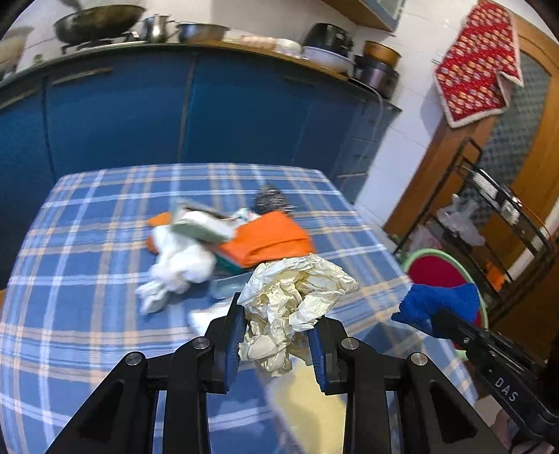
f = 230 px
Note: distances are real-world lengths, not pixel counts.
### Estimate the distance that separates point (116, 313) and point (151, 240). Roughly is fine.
about 4 inches

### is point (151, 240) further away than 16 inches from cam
nope

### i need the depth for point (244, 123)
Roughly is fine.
about 26 inches

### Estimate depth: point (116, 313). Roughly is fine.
about 7 inches

